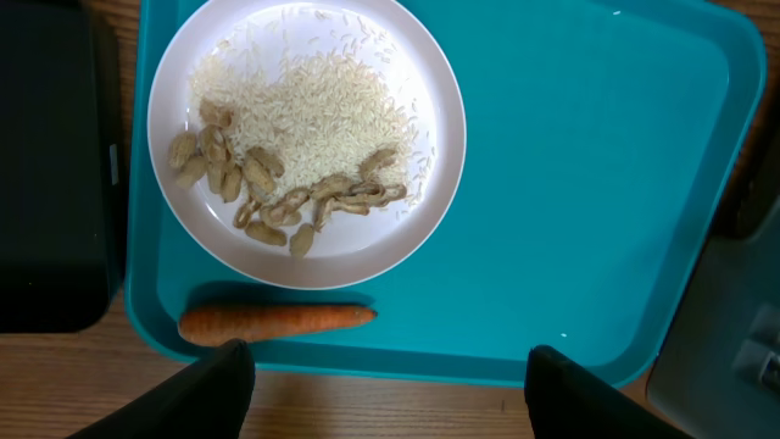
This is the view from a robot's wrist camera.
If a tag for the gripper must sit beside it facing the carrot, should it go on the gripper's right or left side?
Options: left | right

left

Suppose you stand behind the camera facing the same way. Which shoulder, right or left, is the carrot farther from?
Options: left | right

right

